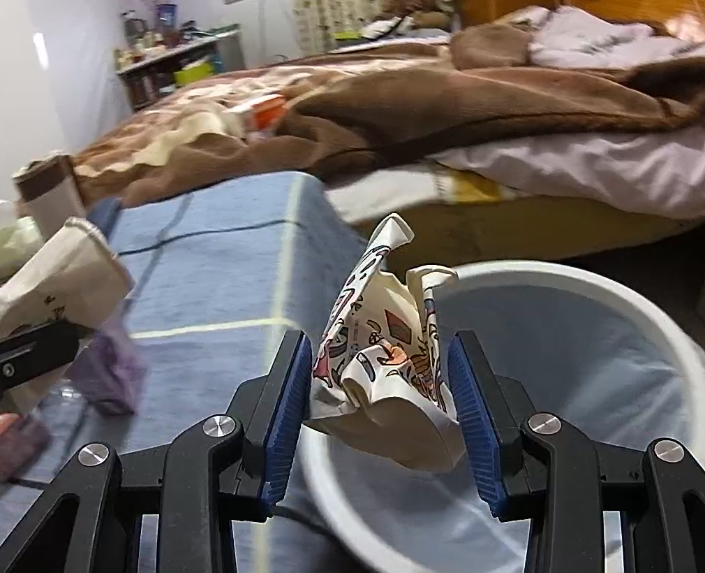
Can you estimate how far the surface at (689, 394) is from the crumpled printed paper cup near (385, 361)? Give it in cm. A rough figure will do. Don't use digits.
twenty centimetres
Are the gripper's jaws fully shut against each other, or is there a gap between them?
There is a gap between them
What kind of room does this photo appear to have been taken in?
It appears to be a bedroom, with a bed covered in rumpled blankets.
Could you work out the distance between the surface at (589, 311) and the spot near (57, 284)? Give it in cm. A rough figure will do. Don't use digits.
thirty-two centimetres
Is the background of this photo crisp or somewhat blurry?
Somewhat blurry
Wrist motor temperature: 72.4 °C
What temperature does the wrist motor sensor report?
72.4 °C
